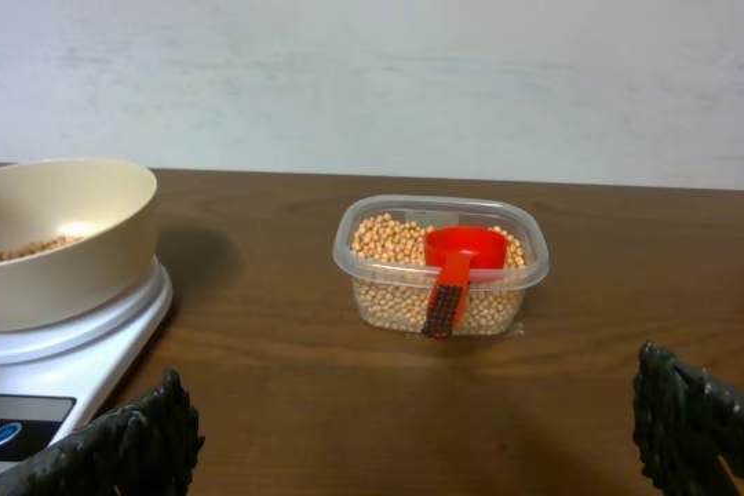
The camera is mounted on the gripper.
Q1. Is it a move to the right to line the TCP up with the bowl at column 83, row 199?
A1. no

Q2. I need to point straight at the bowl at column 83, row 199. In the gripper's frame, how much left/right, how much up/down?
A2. 270 millimetres to the left and 49 millimetres down

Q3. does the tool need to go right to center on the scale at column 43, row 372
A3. no

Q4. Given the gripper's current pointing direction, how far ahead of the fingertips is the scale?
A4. 146 millimetres

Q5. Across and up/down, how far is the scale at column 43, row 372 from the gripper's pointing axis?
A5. 225 millimetres to the left and 117 millimetres down

